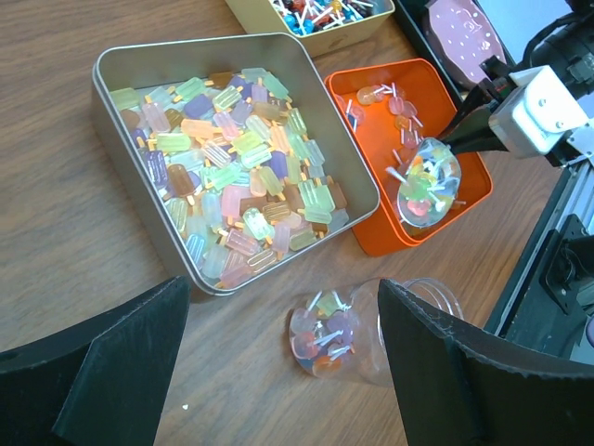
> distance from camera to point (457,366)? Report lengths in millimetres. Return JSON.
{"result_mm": 75}
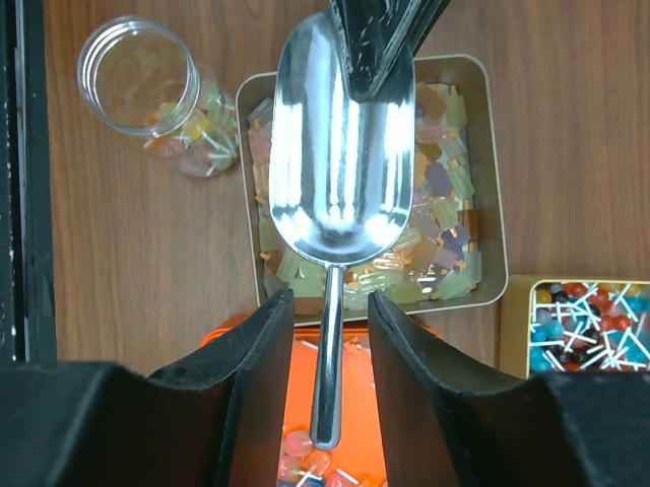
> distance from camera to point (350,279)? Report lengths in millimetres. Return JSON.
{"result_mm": 332}
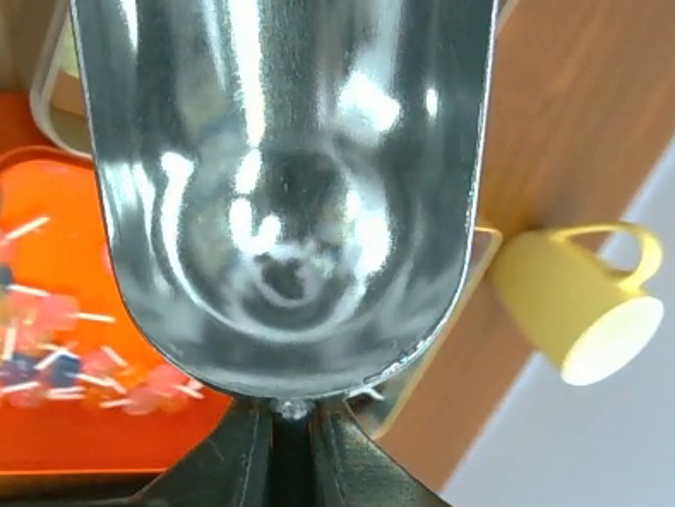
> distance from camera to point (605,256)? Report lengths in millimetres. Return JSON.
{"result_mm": 578}
